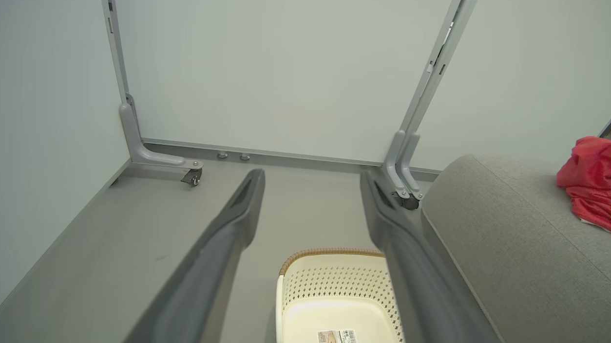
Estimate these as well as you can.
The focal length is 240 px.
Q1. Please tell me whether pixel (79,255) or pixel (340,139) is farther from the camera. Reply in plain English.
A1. Pixel (340,139) is the farther one.

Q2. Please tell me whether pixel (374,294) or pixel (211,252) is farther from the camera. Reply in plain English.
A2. Pixel (374,294) is the farther one.

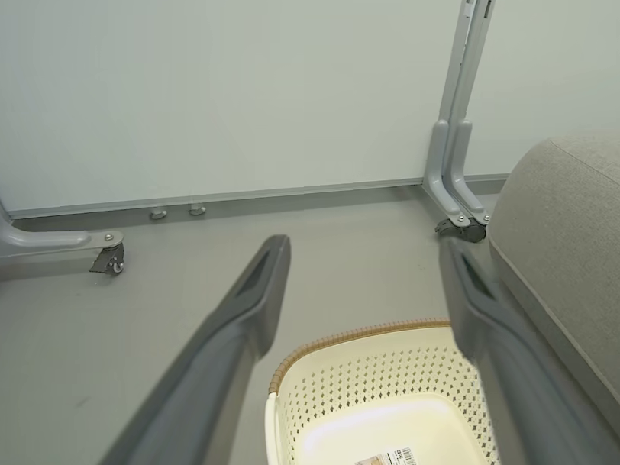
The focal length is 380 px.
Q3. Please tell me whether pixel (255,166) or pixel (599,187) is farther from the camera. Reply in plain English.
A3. Pixel (255,166) is the farther one.

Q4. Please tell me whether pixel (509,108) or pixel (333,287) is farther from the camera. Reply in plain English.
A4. Pixel (509,108) is the farther one.

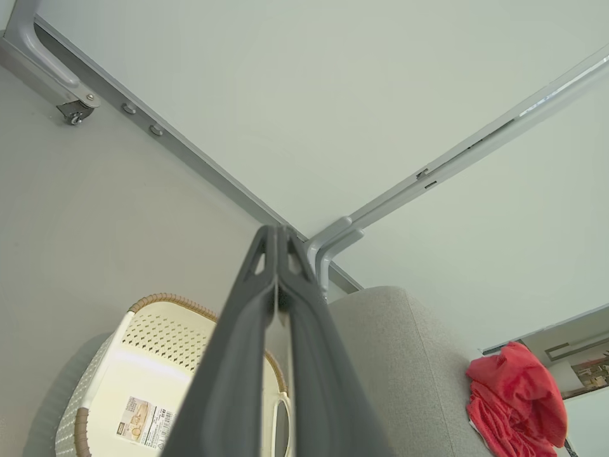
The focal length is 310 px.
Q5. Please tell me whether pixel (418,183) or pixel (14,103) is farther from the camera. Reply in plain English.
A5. Pixel (418,183) is the farther one.

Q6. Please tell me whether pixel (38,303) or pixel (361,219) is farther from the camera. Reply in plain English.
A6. Pixel (361,219) is the farther one.

